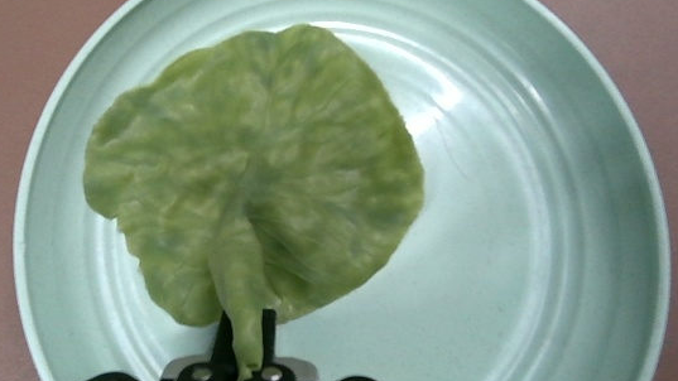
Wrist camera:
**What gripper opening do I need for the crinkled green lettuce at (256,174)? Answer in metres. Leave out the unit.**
0.101

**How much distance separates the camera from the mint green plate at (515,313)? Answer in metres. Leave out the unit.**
0.157

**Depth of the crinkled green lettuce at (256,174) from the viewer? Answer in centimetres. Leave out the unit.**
16.0

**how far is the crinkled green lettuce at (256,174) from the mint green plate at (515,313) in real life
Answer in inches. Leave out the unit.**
3.7

